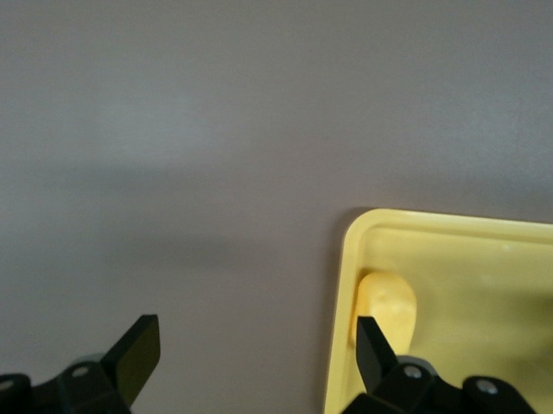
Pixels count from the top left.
Left or right: which way must the jaws travel to line up with the tray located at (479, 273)? Return JSON. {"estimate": "right"}
Along the line the hand is pointing, how far ahead of the fingertips does the tray lie? In centimeters, please. Return JSON. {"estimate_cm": 16.5}
